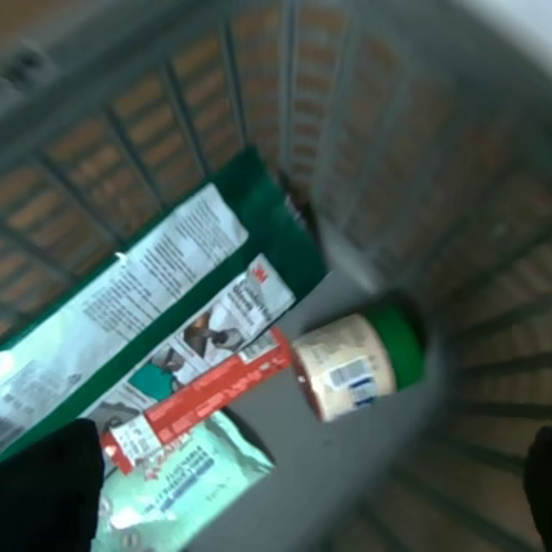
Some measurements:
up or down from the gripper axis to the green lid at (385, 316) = Down
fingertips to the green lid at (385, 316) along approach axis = 25 centimetres
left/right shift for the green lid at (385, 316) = Right by 5 centimetres
